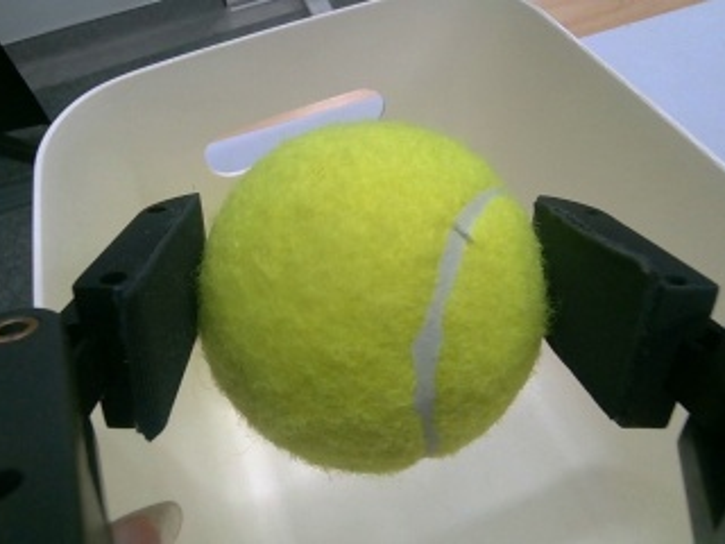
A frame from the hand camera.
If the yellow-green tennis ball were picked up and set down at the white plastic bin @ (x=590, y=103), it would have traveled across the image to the right.
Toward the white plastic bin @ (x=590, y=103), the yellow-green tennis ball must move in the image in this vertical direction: up.
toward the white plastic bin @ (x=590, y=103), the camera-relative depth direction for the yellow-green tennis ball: farther
